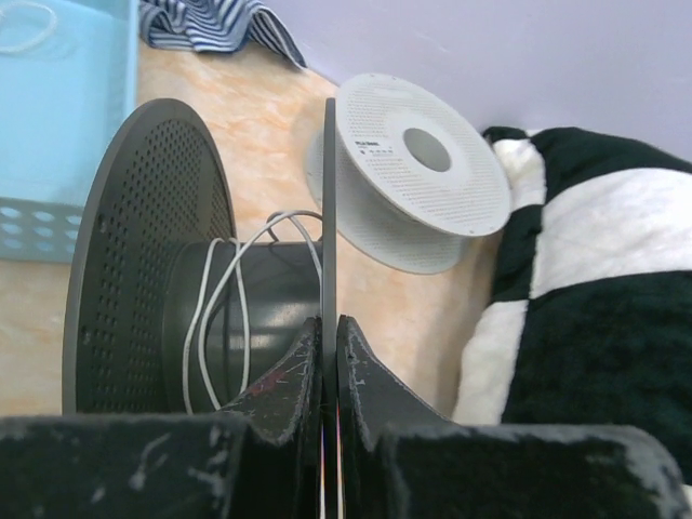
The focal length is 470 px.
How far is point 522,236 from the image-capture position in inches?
17.05

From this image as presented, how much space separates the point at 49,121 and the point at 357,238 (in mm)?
255

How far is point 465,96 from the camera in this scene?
57.7 cm

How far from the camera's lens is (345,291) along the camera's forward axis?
387mm

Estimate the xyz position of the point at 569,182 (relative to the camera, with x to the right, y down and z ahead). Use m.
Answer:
(0.220, -0.076, 0.460)

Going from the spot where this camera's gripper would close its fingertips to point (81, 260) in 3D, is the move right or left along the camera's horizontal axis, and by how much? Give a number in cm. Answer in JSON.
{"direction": "left", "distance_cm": 6.6}

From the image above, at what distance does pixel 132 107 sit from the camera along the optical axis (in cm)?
27.3

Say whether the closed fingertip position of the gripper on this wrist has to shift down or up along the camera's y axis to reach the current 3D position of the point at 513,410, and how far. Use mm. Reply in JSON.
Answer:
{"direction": "down", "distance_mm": 71}

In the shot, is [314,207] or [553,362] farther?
[314,207]

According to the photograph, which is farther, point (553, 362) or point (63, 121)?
point (63, 121)

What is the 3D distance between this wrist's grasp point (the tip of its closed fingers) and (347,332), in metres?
0.022

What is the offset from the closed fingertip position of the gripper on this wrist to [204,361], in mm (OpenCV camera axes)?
(-48, 16, 22)

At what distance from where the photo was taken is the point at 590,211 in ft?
1.298

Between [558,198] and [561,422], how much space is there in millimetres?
262

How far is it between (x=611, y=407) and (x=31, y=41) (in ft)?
1.566

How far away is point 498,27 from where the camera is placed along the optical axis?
0.514 metres

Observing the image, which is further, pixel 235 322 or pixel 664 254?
pixel 664 254

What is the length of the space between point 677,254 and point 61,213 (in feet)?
1.243

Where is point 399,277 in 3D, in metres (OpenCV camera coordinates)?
(0.049, 0.016, 0.428)

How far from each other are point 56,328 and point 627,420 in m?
0.314

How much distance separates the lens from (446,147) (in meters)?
0.463

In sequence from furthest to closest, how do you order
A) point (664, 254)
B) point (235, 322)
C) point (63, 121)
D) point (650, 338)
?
1. point (63, 121)
2. point (664, 254)
3. point (650, 338)
4. point (235, 322)

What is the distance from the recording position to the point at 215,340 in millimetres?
174

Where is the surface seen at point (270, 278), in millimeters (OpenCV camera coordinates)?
(-29, 7, 183)

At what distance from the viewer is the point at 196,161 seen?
0.200m

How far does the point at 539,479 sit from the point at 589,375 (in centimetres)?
27.0

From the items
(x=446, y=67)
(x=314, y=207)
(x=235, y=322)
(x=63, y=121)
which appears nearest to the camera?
(x=235, y=322)
